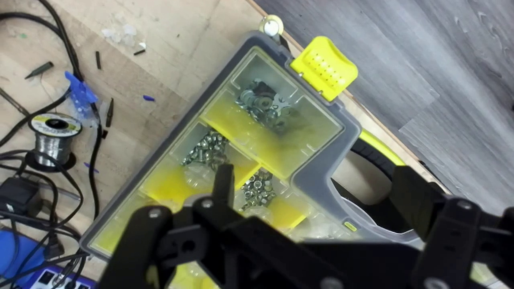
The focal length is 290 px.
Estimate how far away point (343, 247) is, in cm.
9.4
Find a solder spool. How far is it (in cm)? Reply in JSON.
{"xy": [54, 140], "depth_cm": 34.7}
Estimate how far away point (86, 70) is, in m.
0.348
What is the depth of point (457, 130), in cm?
146.5
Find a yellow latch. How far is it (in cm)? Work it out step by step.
Location: (325, 68)
Endpoints: (305, 48), (346, 87)
Size in pixels = sqrt((346 - 305)**2 + (87 - 48)**2) = 57 px
Actual size ~ 4.7 cm
Depth = focal length * actual size / size in pixels = 290 * 4.7 / 57 = 23.9 cm
